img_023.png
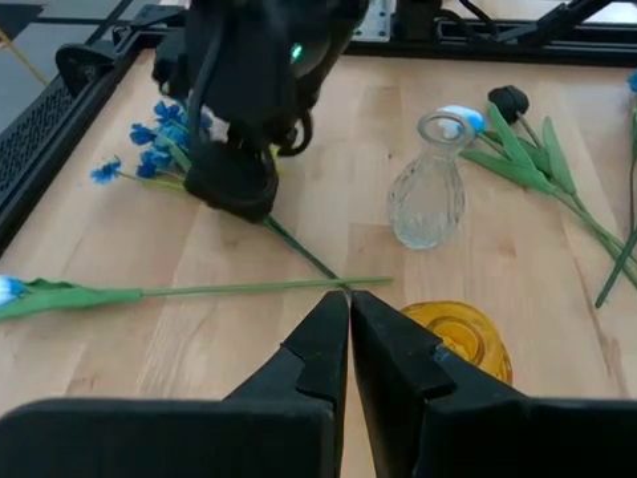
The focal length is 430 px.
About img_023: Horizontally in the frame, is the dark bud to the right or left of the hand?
right

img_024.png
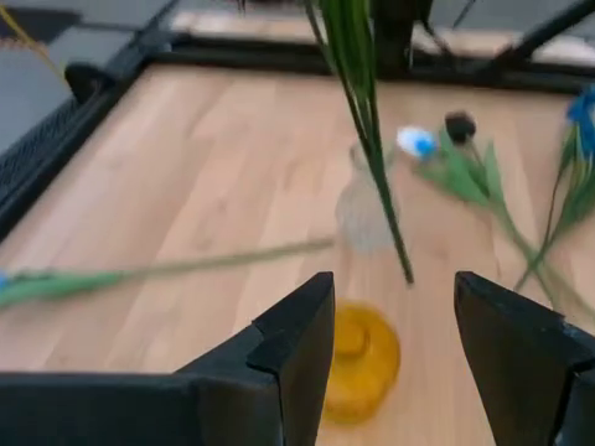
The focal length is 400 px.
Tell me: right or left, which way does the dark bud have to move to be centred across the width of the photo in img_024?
left

